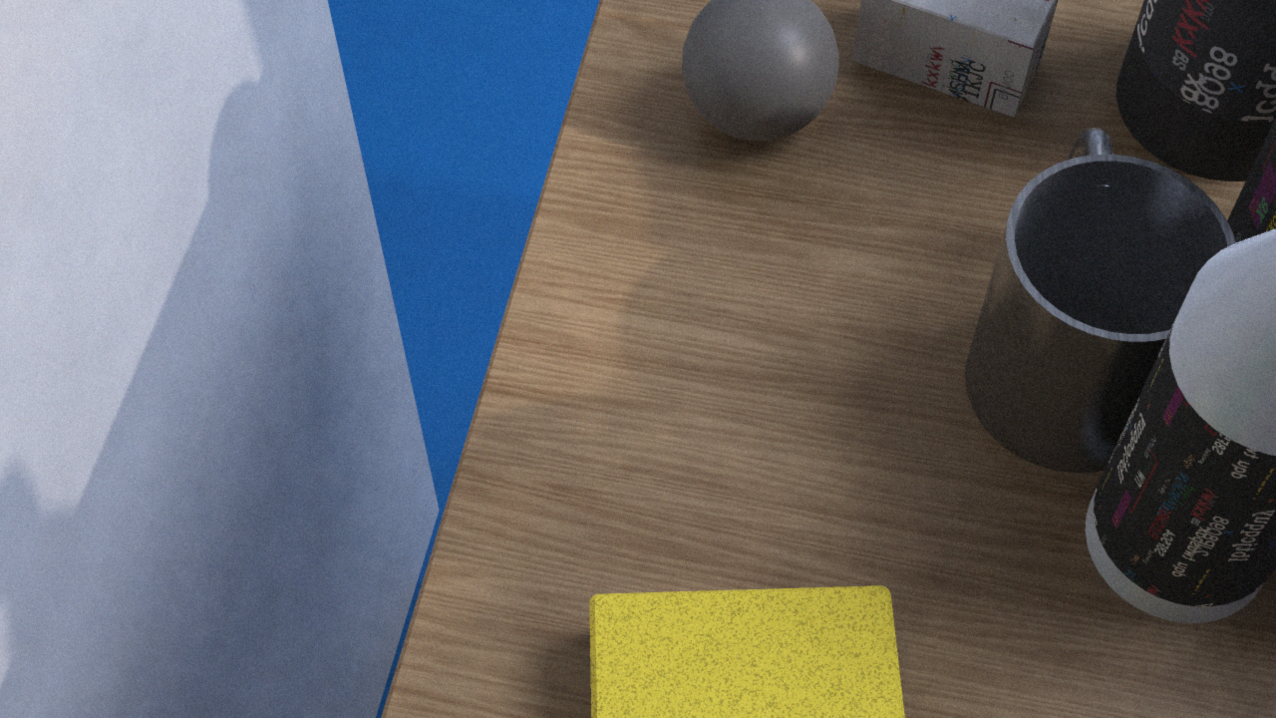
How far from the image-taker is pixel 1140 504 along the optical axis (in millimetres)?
612

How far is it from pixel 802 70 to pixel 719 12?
4.3 centimetres

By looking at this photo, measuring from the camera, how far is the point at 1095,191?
662mm

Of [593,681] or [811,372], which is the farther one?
[811,372]

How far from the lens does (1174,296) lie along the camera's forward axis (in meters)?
0.680

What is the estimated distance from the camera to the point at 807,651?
24.10 inches

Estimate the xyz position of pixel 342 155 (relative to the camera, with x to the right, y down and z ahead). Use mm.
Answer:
(-189, -130, 1130)

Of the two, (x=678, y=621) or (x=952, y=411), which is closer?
(x=678, y=621)

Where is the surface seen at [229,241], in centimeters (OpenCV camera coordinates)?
(-22.1, -6.3, 95.8)

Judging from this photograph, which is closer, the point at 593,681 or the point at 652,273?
the point at 593,681

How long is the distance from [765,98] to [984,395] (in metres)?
0.152

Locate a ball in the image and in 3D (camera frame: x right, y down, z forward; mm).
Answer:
(760, 66), at (50, -119, 720)

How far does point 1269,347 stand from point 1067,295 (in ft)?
0.662

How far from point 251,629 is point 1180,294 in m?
0.664

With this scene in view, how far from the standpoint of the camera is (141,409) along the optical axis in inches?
34.54

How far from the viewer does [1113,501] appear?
2.081ft

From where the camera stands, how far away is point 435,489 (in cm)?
162.4

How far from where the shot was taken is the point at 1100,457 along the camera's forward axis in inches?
26.61
